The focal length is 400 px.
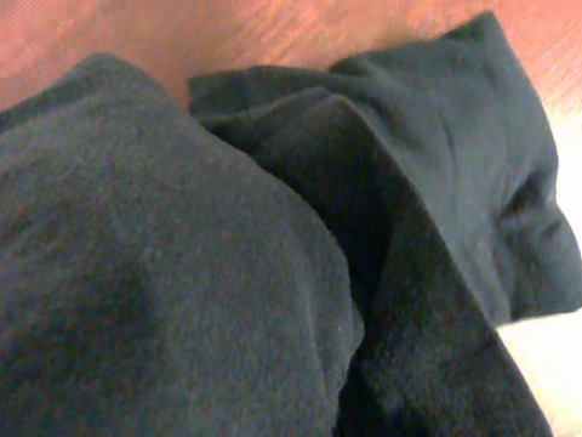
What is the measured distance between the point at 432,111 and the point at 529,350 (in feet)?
0.498

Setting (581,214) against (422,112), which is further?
(581,214)

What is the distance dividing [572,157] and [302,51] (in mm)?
177

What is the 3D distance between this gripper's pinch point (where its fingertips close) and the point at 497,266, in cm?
16.9

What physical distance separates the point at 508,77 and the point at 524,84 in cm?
1.2

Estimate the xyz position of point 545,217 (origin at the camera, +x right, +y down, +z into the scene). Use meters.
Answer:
(0.145, 0.000, 0.217)

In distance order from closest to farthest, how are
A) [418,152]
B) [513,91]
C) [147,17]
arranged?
[418,152] → [513,91] → [147,17]

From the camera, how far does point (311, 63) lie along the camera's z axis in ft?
0.773

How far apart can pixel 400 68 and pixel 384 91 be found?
0.089 ft

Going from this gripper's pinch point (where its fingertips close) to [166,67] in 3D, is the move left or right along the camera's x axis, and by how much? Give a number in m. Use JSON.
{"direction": "left", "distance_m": 0.077}

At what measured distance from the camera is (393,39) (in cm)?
23.6

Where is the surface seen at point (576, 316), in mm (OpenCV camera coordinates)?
(171, 59, 225)

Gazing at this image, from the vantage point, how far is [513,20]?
23.5 centimetres

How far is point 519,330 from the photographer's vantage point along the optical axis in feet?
0.739

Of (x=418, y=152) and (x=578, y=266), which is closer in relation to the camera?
(x=418, y=152)

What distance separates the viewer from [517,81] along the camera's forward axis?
22.1cm

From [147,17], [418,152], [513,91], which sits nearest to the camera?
[418,152]

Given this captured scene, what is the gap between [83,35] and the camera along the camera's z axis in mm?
238

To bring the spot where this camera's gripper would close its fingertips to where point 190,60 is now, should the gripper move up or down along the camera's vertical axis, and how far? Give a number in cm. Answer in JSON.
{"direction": "up", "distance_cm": 12.8}

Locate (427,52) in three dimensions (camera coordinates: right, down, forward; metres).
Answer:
(0.078, -0.095, 0.221)

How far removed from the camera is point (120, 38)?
23.8cm

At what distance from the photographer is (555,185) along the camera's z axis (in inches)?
8.74

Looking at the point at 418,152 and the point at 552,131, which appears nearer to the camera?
the point at 418,152

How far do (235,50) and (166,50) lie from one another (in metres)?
0.041

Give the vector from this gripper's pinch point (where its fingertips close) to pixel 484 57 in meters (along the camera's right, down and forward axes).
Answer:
(0.107, -0.126, 0.124)

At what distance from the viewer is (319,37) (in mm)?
236

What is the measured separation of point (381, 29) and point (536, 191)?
13.2 cm
